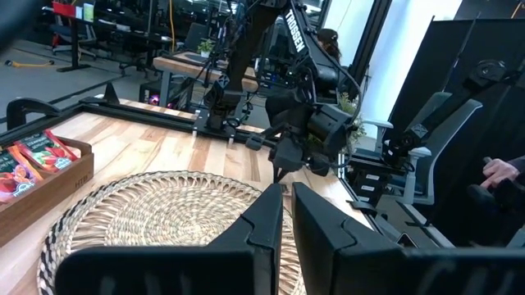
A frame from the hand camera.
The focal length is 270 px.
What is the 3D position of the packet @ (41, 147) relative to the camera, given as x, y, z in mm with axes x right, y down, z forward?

(-346, -5, 408)

